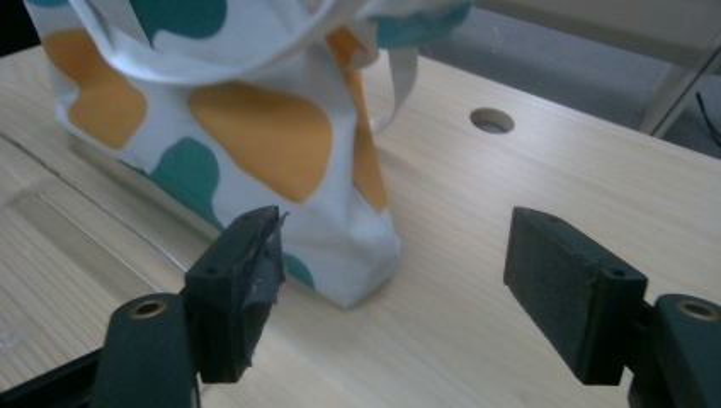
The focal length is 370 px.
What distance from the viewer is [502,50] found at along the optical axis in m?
1.756

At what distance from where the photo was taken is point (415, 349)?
24.0 cm

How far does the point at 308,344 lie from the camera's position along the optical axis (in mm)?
240

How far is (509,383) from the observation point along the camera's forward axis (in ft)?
0.748

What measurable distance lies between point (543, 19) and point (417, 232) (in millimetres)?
1273

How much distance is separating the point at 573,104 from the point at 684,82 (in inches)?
14.19

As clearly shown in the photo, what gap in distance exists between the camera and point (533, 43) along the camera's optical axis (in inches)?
71.40

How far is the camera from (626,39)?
1151 millimetres

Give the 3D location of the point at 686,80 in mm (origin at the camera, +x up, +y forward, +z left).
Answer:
(384, 1145, -1018)

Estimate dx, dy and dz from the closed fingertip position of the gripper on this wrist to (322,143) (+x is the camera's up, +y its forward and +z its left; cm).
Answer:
(4.3, 11.1, 3.1)

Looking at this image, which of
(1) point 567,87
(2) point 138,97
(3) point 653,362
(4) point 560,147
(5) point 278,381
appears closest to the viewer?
(3) point 653,362

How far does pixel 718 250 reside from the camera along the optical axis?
0.992ft

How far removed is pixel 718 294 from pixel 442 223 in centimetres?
20.8

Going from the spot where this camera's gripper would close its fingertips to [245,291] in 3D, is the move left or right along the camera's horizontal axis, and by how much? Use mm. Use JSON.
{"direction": "left", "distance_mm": 31}

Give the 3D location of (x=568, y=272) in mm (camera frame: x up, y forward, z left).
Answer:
(-14, 76, -43)

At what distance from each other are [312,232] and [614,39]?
1.372m

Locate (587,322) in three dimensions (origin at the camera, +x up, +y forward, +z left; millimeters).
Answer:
(-23, 71, -44)

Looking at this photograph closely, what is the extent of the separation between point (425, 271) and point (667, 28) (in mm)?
1298

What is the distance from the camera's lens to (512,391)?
0.737 ft

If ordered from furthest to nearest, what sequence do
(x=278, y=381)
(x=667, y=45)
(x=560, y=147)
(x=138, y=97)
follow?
(x=667, y=45), (x=560, y=147), (x=138, y=97), (x=278, y=381)

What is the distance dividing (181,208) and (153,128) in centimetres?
7.4

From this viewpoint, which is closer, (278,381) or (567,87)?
(278,381)

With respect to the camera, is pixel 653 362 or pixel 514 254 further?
pixel 514 254

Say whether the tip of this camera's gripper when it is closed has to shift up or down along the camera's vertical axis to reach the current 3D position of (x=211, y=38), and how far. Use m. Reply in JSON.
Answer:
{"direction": "up", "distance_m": 0.096}

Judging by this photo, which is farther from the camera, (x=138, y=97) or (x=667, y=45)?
(x=667, y=45)

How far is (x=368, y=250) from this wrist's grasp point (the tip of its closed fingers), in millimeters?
129

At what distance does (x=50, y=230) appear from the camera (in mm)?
294
